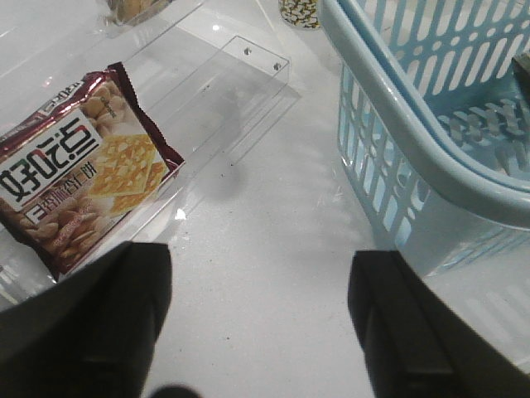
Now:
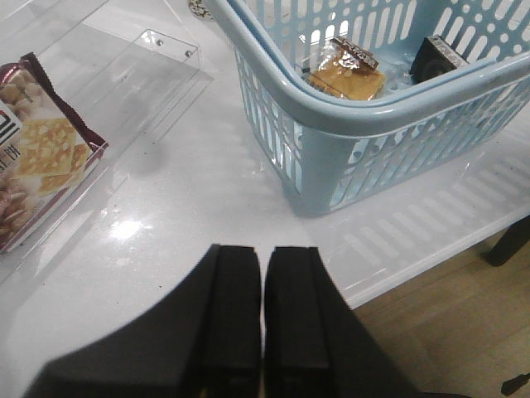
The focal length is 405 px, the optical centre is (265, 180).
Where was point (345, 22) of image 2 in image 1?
[469, 49]
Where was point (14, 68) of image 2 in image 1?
[100, 78]
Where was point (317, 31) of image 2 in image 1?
[434, 57]
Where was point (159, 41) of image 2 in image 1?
[247, 50]
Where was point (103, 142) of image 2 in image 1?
[182, 161]
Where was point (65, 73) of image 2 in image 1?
[146, 76]
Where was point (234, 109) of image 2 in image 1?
[322, 134]
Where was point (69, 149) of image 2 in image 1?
[146, 167]
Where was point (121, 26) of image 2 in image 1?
[207, 29]
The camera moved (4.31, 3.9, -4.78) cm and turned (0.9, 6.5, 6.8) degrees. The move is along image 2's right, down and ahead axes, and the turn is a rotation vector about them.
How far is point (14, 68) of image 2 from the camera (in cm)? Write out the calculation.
Same point in image 1: (100, 78)
Lens distortion: small
With the camera's turn undone = (100, 78) rotated by (-0.9, -6.5, -6.8) degrees = (33, 103)
Disparity in y = 103 - 68 = 35 px
Pixels from centre = 103 - 180 = -77 px
Depth = (focal length * move down - pixels from centre * move ahead) / disparity = (405 * 3.9 - (-77) * (-4.78)) / 35 = (1579.5 - 368.06) / 35 = 1211.44 / 35 = 34.6 cm
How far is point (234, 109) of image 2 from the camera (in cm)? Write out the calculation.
Same point in image 1: (322, 134)
Lens distortion: small
With the camera's turn undone = (322, 134) rotated by (-0.9, -6.5, -6.8) degrees = (270, 137)
Disparity in x = 270 - 234 = 36 px
Pixels from centre = 270 - 265 = 5 px
Depth = (focal length * move right - pixels from centre * move ahead) / disparity = (405 * 4.31 - 5 * (-4.78)) / 36 = (1745.55 - (-23.9)) / 36 = 1769.45 / 36 = 49.2 cm
